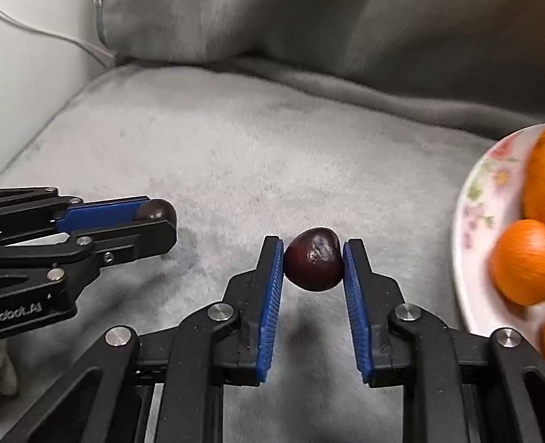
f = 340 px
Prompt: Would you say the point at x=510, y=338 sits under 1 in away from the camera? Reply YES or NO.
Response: NO

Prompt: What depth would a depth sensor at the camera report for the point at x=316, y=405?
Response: 5.1 in

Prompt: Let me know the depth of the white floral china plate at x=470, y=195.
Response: 5.4 in

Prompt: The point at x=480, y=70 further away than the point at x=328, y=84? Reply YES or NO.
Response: NO

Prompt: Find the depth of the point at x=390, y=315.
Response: 3.2 in

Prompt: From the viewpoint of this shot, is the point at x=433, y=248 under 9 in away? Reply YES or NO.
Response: YES

